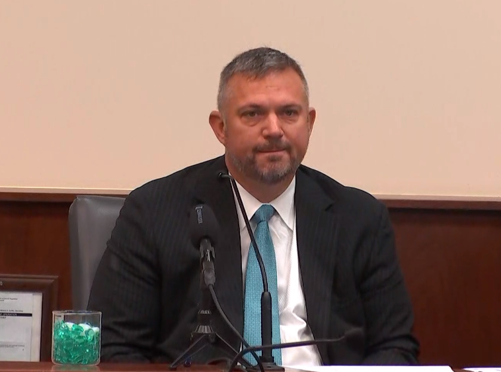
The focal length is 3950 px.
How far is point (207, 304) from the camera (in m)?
5.496
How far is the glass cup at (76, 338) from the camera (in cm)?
552.4
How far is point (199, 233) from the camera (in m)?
5.528
